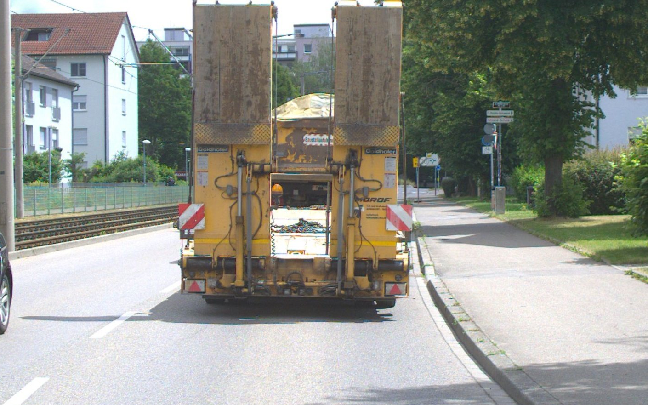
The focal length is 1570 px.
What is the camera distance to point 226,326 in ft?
53.6

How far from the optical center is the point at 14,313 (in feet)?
49.8

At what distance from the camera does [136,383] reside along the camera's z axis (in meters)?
11.5

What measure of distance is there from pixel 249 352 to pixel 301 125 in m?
14.4

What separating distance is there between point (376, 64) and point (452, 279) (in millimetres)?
5915

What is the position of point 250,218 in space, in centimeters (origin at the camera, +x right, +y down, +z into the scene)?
(-78, 16, 1667)

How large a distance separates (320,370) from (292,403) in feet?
6.07

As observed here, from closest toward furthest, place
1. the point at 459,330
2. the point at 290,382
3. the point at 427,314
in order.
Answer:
the point at 290,382
the point at 459,330
the point at 427,314

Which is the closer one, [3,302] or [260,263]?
[3,302]

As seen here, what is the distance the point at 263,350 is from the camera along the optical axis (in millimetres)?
13965

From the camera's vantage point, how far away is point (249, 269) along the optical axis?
16719mm

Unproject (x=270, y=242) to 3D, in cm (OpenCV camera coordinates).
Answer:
(-57, 43, 1684)

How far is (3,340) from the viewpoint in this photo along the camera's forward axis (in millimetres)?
14158

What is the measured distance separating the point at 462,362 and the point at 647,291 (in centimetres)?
626

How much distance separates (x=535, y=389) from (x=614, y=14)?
33.8 metres

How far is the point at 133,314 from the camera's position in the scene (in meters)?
17.1

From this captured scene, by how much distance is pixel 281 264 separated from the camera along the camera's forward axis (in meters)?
17.0

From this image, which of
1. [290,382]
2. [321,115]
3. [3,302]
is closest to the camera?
[290,382]

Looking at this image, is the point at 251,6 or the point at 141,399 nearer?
the point at 141,399

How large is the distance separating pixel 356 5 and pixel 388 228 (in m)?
2.37

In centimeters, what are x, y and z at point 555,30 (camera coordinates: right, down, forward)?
(630, -464, 4301)

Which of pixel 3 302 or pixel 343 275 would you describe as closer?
pixel 3 302

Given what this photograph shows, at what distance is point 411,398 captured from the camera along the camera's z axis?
11.1m
